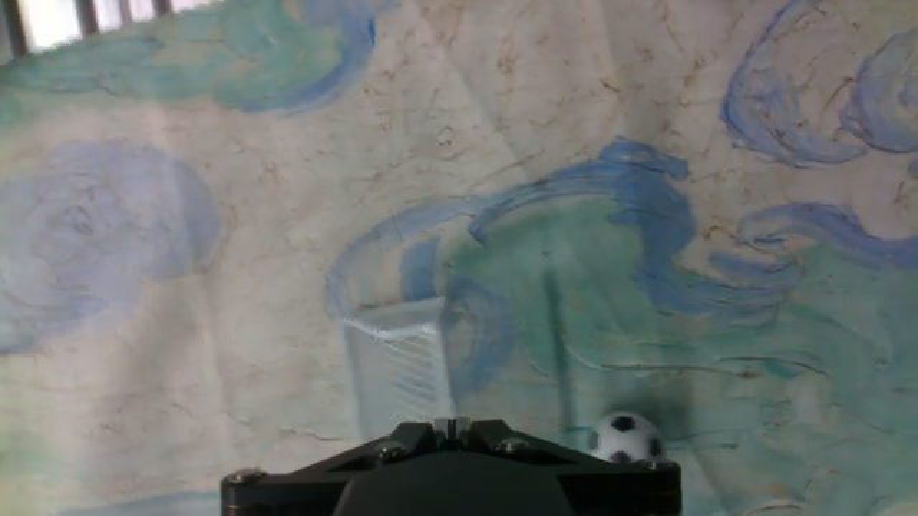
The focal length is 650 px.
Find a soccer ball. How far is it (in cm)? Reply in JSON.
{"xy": [626, 442], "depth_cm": 30.4}
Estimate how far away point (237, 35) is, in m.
0.325
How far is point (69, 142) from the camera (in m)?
0.333
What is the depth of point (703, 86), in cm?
31.5
